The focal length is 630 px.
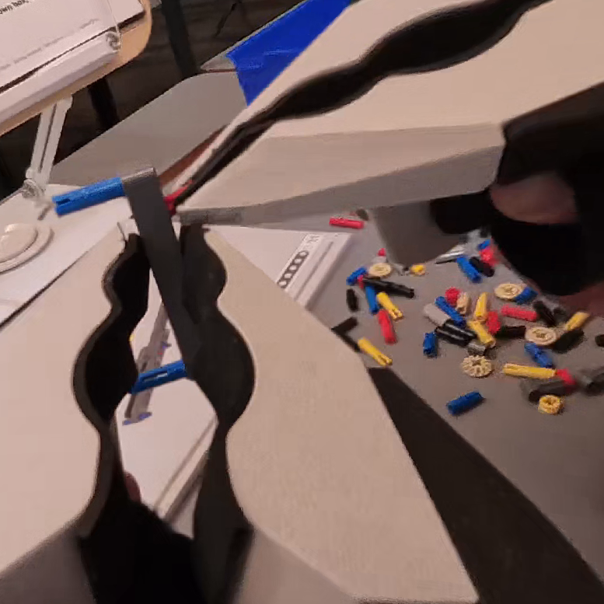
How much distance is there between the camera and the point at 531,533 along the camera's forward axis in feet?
0.257

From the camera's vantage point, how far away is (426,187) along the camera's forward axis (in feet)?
0.438

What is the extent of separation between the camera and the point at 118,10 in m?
0.455

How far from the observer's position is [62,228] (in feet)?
1.672

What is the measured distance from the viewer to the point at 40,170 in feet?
1.708

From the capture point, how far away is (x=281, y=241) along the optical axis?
434 mm

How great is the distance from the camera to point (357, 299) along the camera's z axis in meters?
0.375
